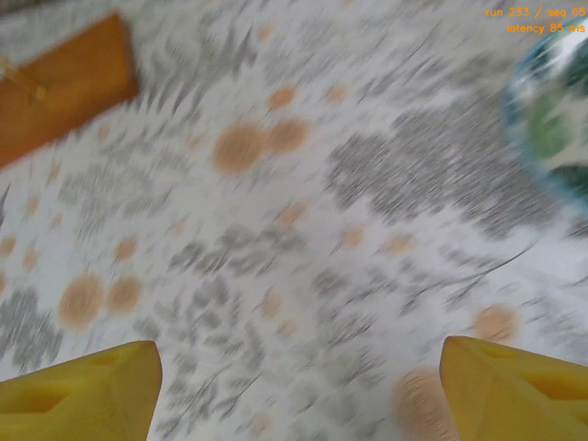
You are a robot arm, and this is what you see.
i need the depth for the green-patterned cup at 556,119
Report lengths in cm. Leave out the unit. 20.3
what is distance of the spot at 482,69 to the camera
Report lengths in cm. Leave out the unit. 24.6
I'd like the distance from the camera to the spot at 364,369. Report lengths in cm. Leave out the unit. 20.1
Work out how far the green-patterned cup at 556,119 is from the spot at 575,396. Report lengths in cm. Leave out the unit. 18.8
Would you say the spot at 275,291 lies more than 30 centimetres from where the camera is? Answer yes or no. no
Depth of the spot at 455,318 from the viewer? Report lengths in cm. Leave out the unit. 19.7
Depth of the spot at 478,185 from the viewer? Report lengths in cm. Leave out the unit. 21.9
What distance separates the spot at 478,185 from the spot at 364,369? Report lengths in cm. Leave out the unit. 13.0
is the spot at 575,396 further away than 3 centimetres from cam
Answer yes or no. yes
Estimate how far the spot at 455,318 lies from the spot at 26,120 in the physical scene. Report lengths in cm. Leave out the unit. 42.9
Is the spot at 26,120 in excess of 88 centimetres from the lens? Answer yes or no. no
